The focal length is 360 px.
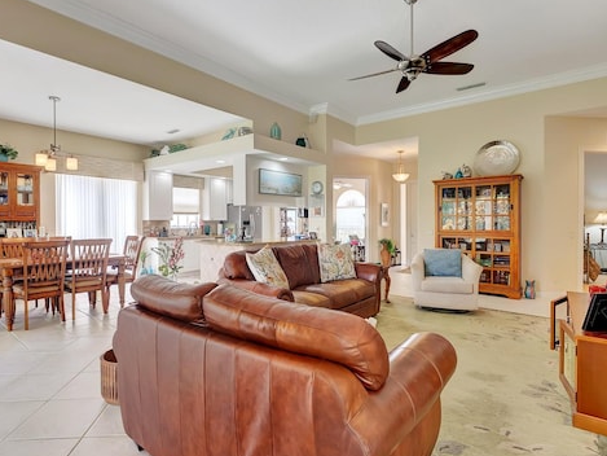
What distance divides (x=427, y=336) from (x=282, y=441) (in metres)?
0.80

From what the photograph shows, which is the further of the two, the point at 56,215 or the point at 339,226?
the point at 339,226

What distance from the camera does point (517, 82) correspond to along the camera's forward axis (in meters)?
5.79

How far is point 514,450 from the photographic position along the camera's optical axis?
6.51ft

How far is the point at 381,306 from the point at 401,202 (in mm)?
5471

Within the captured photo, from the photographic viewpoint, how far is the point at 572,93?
18.2 feet

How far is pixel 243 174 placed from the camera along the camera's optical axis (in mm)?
5717

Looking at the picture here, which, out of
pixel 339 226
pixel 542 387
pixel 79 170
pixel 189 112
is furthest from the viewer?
pixel 339 226

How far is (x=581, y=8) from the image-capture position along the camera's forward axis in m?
3.88

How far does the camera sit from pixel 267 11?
360 cm

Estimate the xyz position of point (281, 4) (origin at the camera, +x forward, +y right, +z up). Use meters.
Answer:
(3.50, -0.23, 2.20)

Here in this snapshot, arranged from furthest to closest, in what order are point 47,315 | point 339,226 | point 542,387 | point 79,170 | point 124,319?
point 339,226 → point 79,170 → point 47,315 → point 542,387 → point 124,319

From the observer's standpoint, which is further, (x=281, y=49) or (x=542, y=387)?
(x=281, y=49)

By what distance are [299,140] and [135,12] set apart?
3.39 metres

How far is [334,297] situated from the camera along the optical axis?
372 centimetres

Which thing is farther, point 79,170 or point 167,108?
point 79,170

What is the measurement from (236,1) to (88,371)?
3.55 metres

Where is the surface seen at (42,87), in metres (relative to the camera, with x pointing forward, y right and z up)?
(4.03, -3.12, 1.67)

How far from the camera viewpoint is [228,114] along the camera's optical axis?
207 inches

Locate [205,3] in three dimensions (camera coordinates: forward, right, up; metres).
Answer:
(3.40, -0.96, 2.18)

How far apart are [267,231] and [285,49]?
4.36m

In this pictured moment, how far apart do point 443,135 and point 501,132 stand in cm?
89

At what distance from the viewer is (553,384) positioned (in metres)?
2.77
